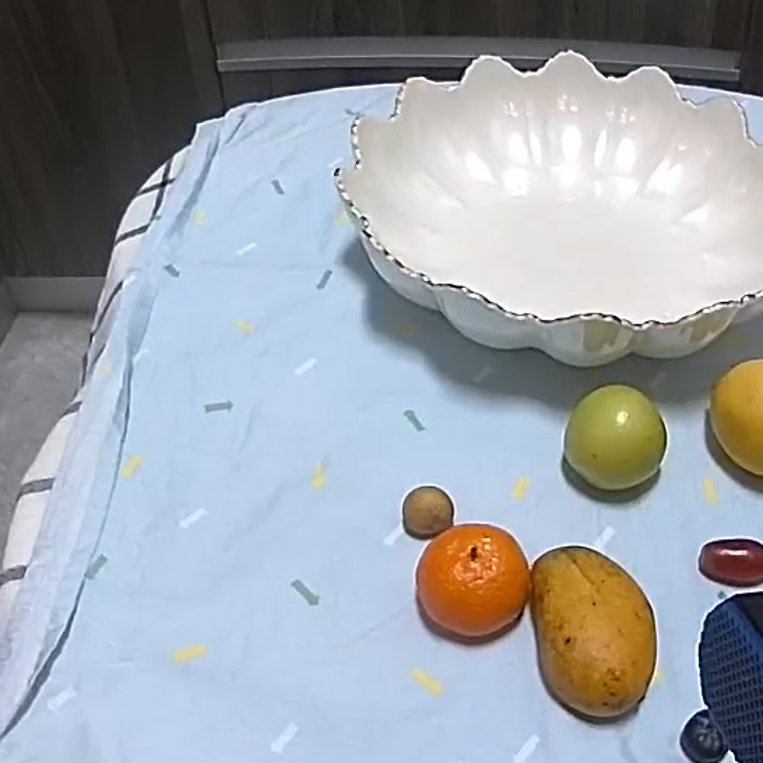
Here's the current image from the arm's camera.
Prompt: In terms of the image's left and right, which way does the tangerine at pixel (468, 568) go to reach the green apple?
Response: right

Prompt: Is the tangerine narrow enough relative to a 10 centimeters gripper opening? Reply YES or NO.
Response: YES.

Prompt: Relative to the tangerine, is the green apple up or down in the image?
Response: up

